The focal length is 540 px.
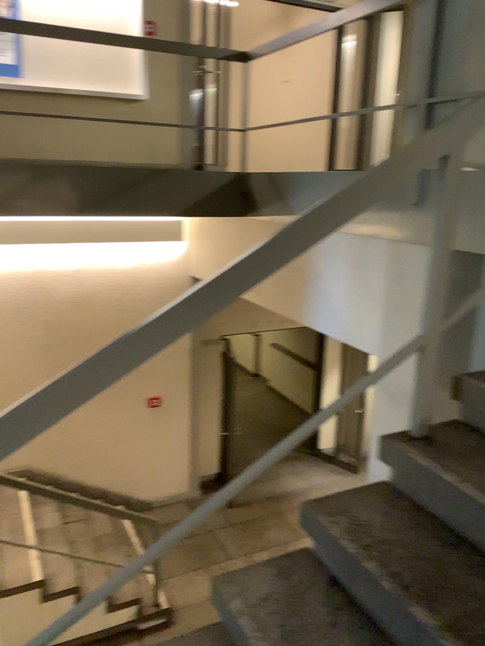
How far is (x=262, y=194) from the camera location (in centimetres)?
403

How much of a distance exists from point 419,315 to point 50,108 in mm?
2783

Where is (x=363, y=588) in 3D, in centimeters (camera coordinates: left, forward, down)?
(-31, 136, 69)

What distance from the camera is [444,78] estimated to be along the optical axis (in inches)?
99.7

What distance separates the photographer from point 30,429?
1.15 meters

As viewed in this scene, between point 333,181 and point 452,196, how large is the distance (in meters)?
0.85

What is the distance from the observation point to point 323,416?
57.9 inches

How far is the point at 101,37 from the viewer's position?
145 inches

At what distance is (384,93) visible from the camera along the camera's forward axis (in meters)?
2.74

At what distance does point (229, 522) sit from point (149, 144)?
313cm

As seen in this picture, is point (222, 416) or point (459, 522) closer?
point (222, 416)

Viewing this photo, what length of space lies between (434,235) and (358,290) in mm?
952

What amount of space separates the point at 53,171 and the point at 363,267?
2254 mm

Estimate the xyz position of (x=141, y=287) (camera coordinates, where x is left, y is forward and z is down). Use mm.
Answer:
(247, 1326, -70)

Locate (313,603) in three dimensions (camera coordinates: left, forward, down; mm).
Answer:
(-191, 1431, 766)

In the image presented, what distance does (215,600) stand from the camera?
4.67 feet

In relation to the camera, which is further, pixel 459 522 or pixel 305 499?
pixel 305 499

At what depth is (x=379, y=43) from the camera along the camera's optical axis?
275 cm

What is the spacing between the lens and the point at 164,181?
4152 mm

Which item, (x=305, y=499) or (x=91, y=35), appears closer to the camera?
(x=305, y=499)

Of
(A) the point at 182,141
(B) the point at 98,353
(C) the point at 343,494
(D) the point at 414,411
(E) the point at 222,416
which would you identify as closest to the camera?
(E) the point at 222,416

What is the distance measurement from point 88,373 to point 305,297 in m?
3.22

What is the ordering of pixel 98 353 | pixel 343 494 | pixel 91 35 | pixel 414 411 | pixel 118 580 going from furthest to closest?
pixel 91 35 > pixel 414 411 > pixel 343 494 > pixel 118 580 > pixel 98 353
